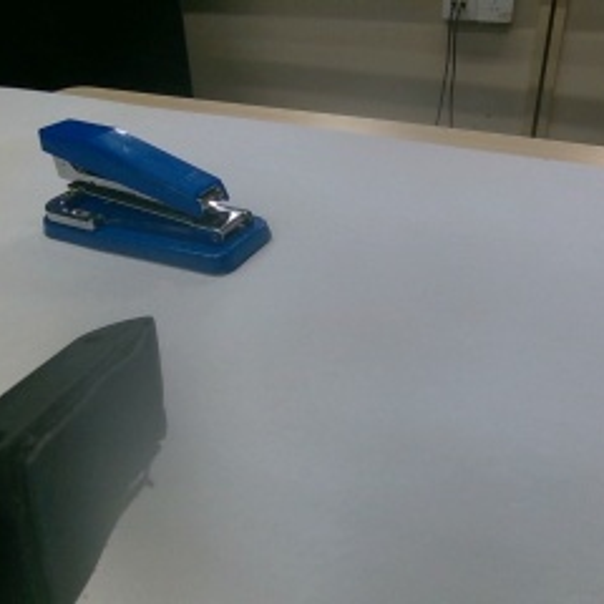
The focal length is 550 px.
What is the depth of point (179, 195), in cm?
27.7
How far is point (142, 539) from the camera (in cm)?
16.3
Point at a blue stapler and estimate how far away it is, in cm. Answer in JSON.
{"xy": [139, 207], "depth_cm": 29.4}
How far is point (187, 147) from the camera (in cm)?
43.0
